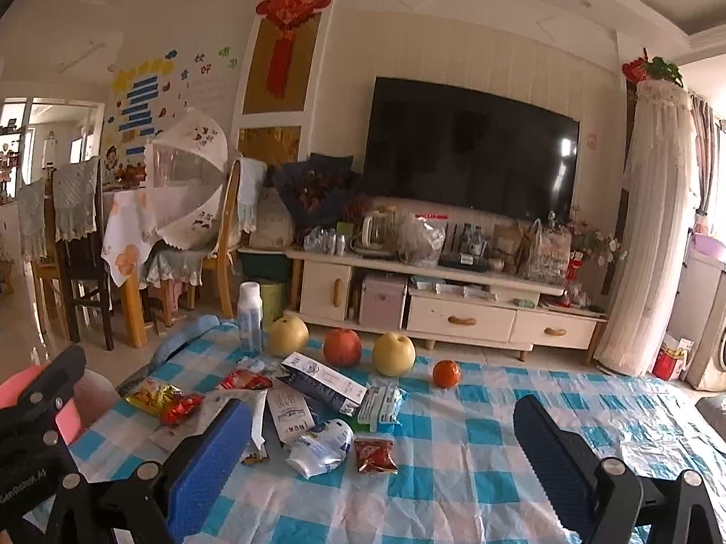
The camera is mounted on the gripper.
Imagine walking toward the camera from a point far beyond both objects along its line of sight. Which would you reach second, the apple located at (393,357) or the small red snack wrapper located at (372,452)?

the small red snack wrapper

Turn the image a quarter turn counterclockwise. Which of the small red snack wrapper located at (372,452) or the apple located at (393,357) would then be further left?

the apple

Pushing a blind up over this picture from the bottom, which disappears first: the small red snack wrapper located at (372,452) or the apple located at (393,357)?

the small red snack wrapper

